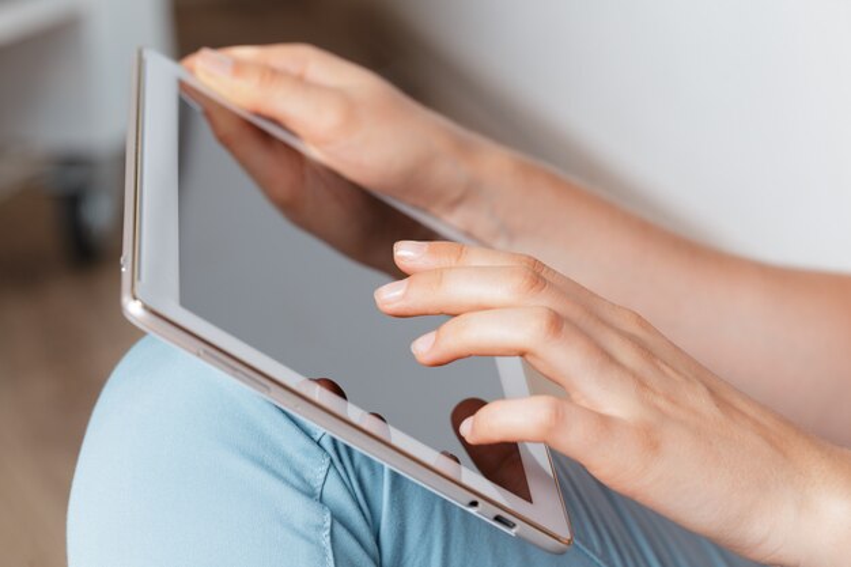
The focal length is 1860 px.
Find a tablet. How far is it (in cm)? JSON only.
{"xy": [305, 312], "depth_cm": 71.2}
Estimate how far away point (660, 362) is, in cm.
68.3
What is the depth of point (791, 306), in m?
0.877
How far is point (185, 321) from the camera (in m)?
0.635
